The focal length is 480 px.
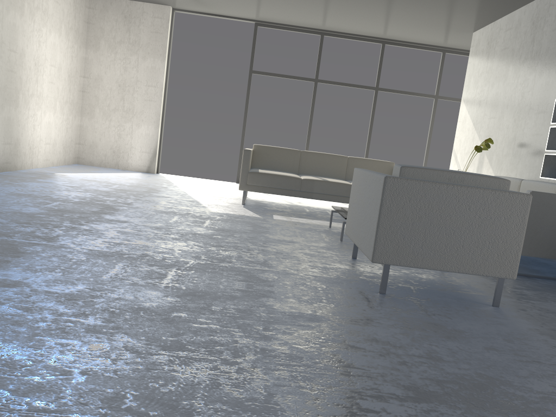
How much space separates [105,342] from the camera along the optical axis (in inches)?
59.0

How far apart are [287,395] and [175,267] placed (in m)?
1.25

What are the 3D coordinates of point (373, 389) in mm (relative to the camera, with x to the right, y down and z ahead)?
(283, 533, 1421)

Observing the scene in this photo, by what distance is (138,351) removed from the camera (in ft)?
4.81

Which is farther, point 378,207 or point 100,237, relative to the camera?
point 100,237

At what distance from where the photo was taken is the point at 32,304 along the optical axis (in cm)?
172

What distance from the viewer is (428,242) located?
2.39 metres

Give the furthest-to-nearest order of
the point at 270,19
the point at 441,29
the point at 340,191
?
the point at 270,19, the point at 441,29, the point at 340,191

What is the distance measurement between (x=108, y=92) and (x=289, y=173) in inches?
139

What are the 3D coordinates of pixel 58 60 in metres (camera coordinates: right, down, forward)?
(-2.88, -1.94, 6.32)

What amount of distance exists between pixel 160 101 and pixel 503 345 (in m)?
6.39

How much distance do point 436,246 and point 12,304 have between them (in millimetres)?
1864

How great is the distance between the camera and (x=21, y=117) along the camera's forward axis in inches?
219

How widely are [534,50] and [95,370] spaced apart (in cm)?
516

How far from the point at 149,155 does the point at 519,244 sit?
6006 millimetres

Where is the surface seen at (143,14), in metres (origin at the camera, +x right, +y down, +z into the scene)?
(-1.99, -2.87, 7.12)

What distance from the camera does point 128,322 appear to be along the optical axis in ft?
5.48

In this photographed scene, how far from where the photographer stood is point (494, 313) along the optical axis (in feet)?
7.71

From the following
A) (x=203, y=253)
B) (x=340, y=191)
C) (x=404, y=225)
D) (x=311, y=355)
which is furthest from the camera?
(x=340, y=191)

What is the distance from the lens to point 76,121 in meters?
7.19

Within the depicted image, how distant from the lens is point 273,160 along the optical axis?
5691 millimetres

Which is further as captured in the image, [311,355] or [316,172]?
[316,172]

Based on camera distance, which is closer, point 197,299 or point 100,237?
point 197,299
